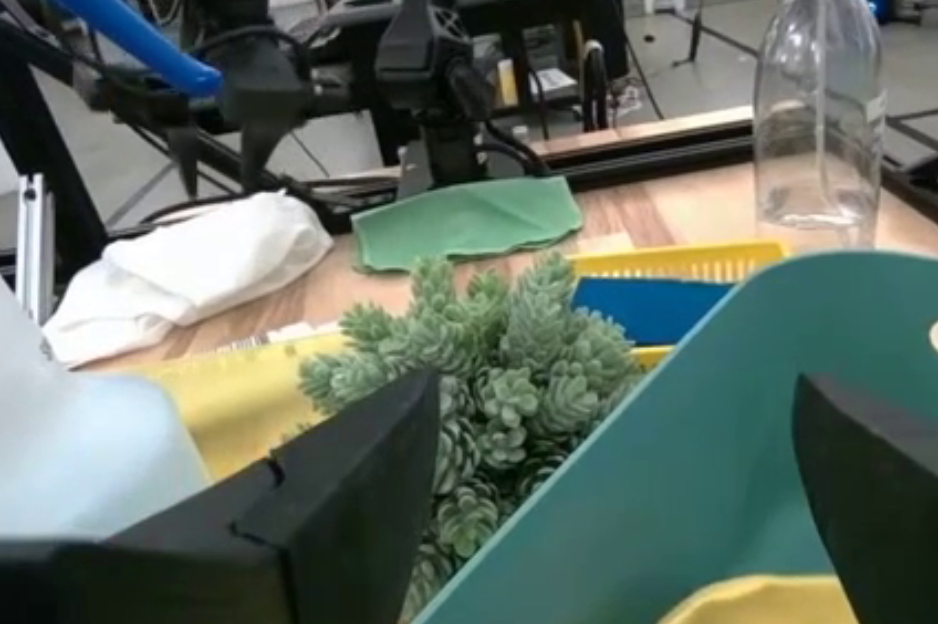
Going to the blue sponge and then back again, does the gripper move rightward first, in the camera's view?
Yes
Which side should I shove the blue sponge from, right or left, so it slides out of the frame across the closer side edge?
Left
